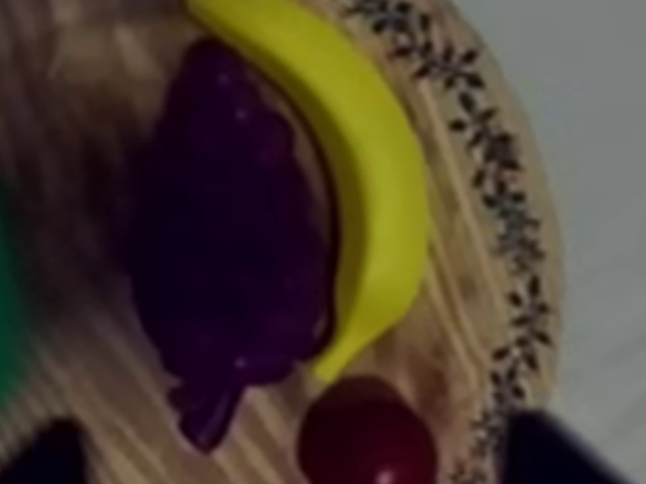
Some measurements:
[request] please estimate depth for the small red fruit at x=367, y=455
In cm, please.
[reply] 32.6 centimetres
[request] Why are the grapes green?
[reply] They aren't; they're purple.
[request] Which sits closer to the camera, the spot at x=384, y=327 or the grapes at x=227, y=232, in this frame?
[reply] The grapes at x=227, y=232
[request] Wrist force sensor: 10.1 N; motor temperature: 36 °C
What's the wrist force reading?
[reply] 10.1 N
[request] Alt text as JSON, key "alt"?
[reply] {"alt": "Fruit on a round wooden board with a dark leafy border"}
[request] What's the depth of the spot at x=119, y=65 in this frame in cm?
[reply] 32.3 centimetres
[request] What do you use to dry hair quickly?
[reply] A hair dryer
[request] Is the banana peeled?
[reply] No, the banana is whole and unpeeled.
